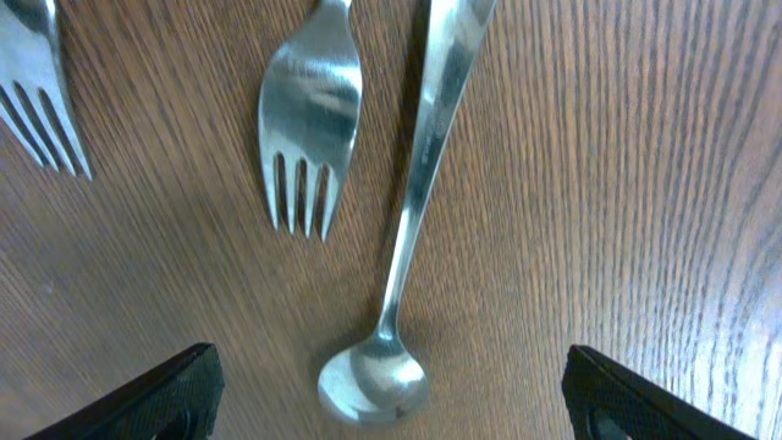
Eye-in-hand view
Operator: In this camera frame, is the fork above or below where the gripper is pointing, i.e. should it move up or down?
Robot: up
Operator: How would you describe where the spoon is, relative to the fingers, on all three gripper axes? I need it in cm. Positive means right and up and forward.
Robot: (0.5, 0.7, 4.7)
Operator: Side of the fork with respect to the end effector: left or right?
Robot: left
